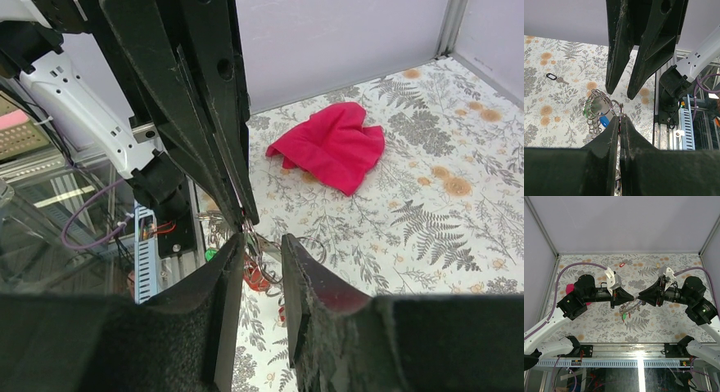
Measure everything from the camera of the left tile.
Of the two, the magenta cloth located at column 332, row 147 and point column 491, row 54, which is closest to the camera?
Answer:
the magenta cloth located at column 332, row 147
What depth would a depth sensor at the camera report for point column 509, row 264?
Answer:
18.8 inches
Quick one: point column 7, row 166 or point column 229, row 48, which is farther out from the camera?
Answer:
point column 7, row 166
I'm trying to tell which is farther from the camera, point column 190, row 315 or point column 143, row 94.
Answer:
point column 143, row 94
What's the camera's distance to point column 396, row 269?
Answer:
19.7 inches
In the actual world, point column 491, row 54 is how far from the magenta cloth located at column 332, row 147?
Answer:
18.6 inches
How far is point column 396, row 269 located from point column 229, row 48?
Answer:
17.9 inches
